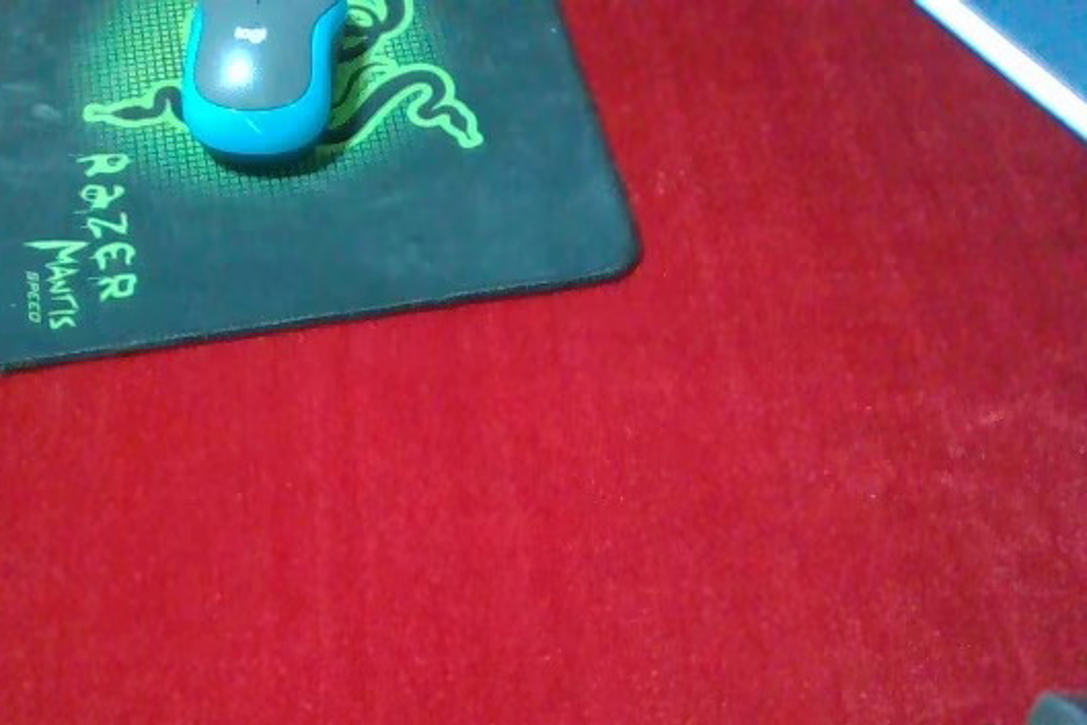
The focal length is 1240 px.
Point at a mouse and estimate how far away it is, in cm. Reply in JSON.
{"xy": [261, 56], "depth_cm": 45.0}
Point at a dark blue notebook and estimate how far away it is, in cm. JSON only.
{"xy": [1030, 40], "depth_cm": 48.8}
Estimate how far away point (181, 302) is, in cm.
43.7
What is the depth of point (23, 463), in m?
0.41
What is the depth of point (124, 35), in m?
0.50
